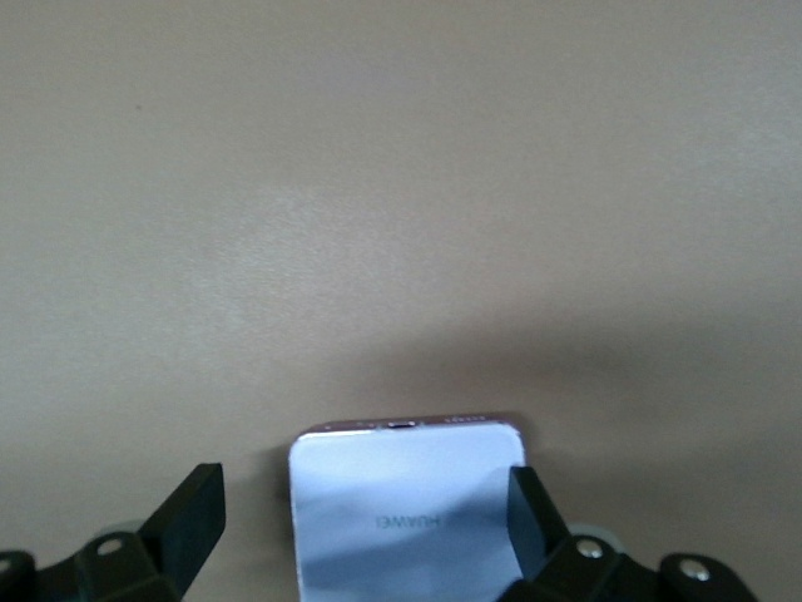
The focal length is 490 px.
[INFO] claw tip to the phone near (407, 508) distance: 0.019 metres
